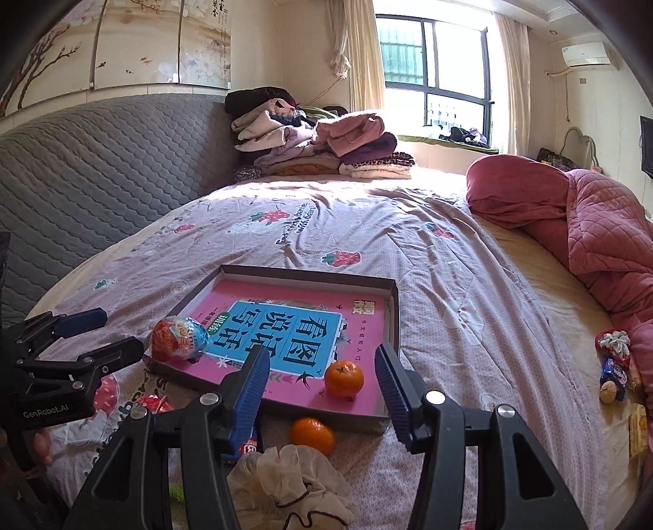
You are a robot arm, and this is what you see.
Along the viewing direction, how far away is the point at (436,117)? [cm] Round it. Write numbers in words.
two hundred fifty-two centimetres
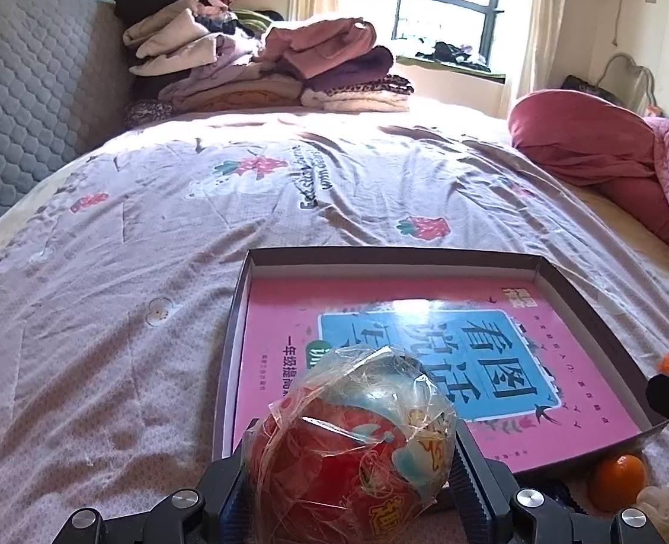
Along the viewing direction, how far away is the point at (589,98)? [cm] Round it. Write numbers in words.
sixty-seven centimetres
